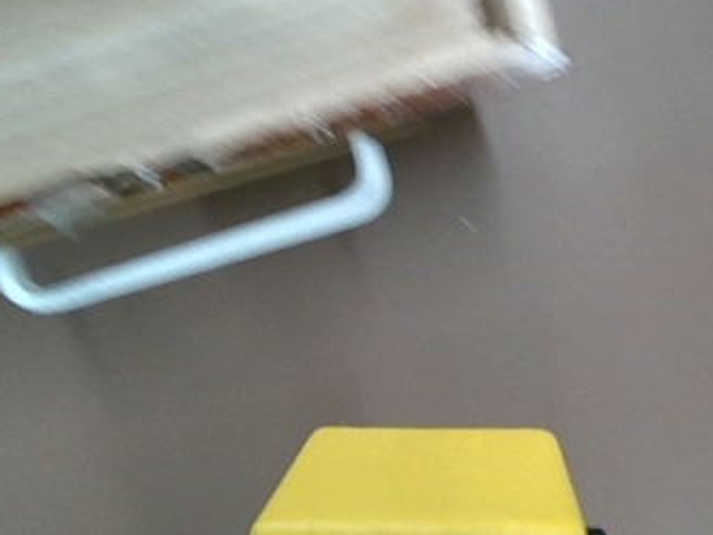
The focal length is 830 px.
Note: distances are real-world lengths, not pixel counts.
* **measured distance the spot at x=701, y=7 to the spot at x=501, y=372:** 255 millimeters
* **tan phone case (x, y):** tan phone case not visible
* **drawer pixel:** x=142, y=31
